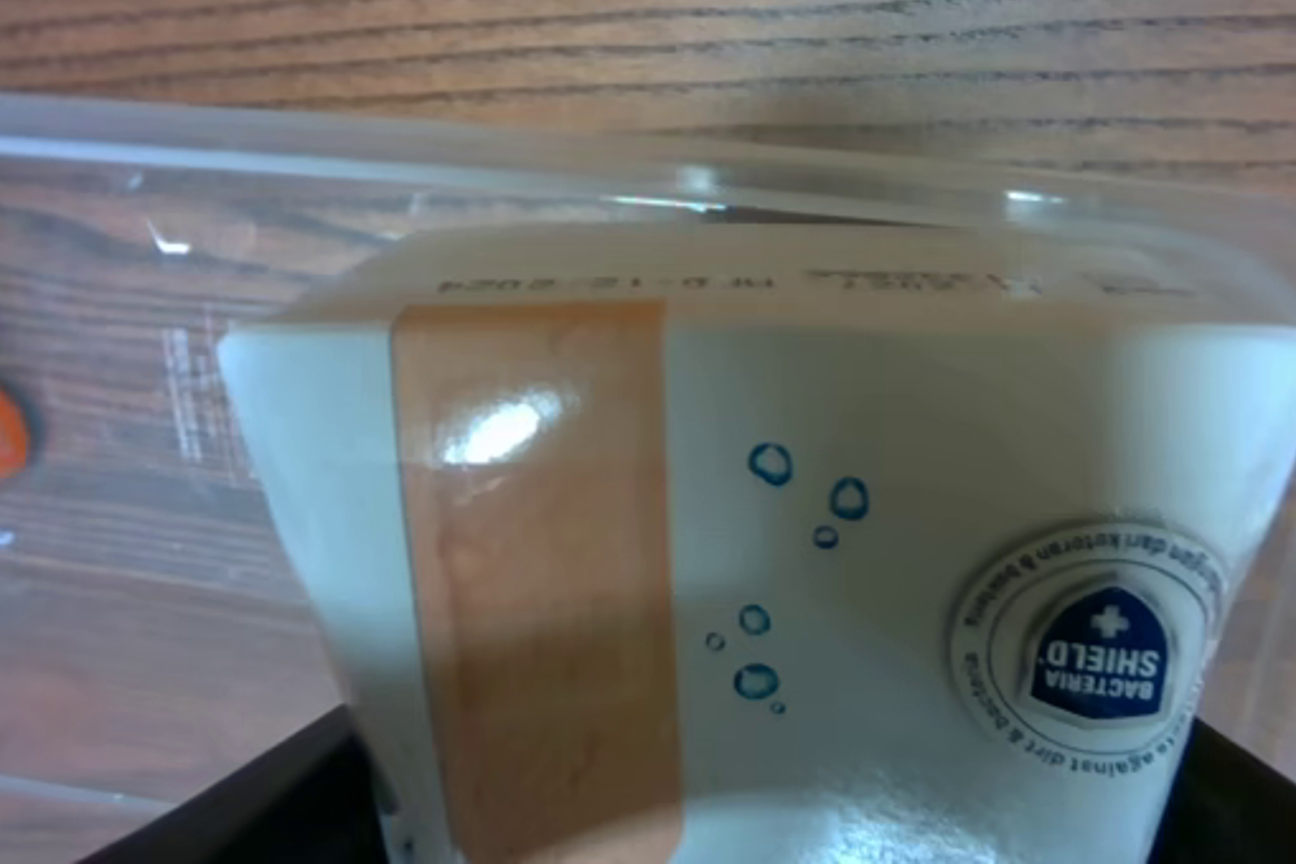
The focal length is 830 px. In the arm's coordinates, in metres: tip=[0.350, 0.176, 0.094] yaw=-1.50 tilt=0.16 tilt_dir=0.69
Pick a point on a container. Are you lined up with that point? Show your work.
Container: at (224, 207)
Spot straight below the gripper: (748, 705)
Gap right in the image ~ -0.136 m
Gap up in the image ~ 0.049 m
Image right, in the arm's axes = (cos(yaw), sin(yaw)) = (cos(-1.50), sin(-1.50)) = (0.071, -0.997)
Image up, in the arm's axes = (-sin(yaw), cos(yaw)) = (0.997, 0.071)
Move = gap right * image right + gap up * image up = -0.136 * (0.071, -0.997) + 0.049 * (0.997, 0.071) = (0.039, 0.139) m
Target = tip + move = (0.350, 0.176) + (0.039, 0.139) = (0.389, 0.315) m
Length of the move = sqrt(0.039**2 + 0.139**2) = 0.144 m
Lined up (within 0.02 m)? 0.144 >= 0.02, so no
